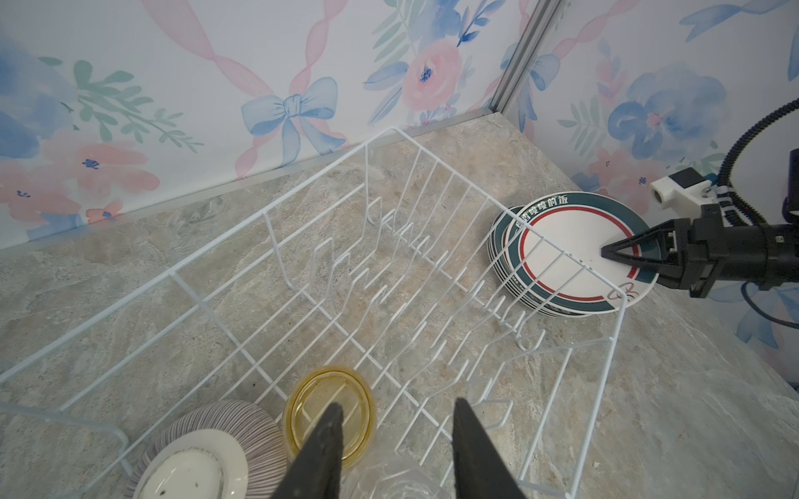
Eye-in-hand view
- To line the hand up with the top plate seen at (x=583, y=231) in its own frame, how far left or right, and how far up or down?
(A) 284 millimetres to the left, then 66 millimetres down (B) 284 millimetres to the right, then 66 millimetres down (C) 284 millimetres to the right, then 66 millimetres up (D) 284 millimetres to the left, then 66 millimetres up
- B
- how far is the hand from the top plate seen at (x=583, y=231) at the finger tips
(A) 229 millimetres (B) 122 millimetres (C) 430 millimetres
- C
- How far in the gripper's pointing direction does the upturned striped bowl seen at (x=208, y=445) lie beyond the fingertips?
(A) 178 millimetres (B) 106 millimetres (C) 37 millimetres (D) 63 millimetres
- D
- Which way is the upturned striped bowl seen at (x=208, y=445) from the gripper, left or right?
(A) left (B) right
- A
